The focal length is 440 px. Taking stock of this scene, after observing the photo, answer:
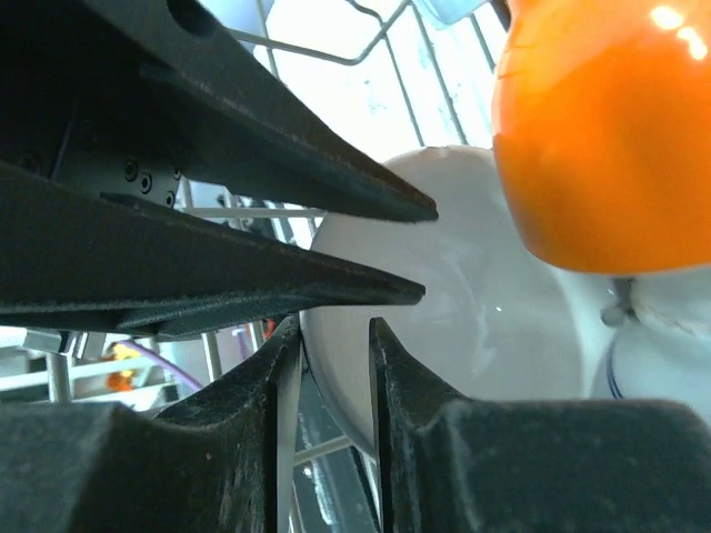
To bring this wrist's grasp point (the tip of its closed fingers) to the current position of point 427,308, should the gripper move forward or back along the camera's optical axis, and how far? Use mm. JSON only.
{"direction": "forward", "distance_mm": 27}

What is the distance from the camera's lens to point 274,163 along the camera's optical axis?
10.7 centimetres

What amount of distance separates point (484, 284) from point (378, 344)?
91 millimetres

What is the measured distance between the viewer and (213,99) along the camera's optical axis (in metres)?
0.084

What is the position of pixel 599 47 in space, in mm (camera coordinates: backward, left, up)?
(-79, -44, 41)

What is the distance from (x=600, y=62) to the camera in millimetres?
79

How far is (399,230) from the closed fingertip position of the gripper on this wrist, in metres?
0.046

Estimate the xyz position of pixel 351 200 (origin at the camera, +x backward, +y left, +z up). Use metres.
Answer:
(-0.120, 0.002, 0.019)

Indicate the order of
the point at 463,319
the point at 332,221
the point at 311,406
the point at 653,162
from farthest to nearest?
the point at 311,406, the point at 463,319, the point at 332,221, the point at 653,162

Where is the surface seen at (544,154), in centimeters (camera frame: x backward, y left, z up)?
(-9.2, -4.0, 2.5)

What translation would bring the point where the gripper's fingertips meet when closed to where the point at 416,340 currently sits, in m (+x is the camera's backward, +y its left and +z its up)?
(-0.022, -0.028, -0.008)

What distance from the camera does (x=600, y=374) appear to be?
188mm

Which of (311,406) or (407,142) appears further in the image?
(311,406)

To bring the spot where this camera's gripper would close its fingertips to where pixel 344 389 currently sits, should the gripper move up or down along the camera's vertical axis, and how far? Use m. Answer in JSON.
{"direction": "down", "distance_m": 0.019}

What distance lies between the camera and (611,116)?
79 millimetres

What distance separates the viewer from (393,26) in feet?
0.990

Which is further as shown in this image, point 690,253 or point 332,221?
point 332,221

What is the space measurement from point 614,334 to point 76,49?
0.681ft

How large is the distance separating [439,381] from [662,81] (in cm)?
6.6

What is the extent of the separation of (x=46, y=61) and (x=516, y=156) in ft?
0.323

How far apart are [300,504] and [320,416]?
0.368ft

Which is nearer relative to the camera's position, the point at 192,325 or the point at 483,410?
the point at 483,410

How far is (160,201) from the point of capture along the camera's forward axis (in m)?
0.131

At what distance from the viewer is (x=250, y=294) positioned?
89mm

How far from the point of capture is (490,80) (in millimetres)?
242

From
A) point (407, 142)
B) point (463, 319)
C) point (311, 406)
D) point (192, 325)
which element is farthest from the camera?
point (311, 406)
